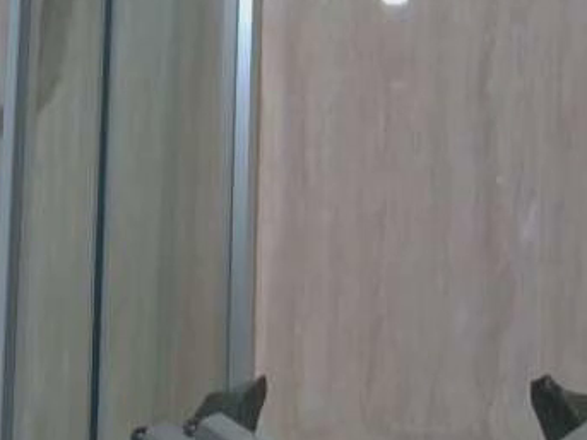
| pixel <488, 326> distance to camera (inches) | 29.0 |
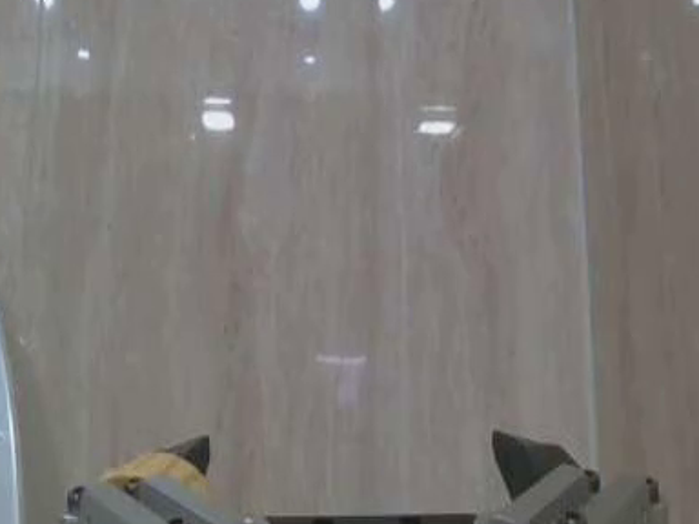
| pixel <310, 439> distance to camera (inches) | 16.3 |
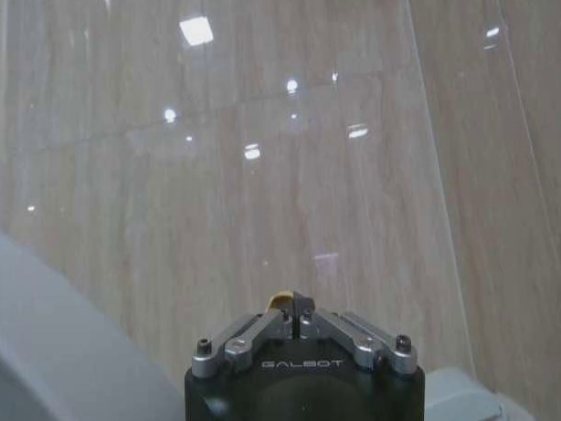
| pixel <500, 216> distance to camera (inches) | 18.2 |
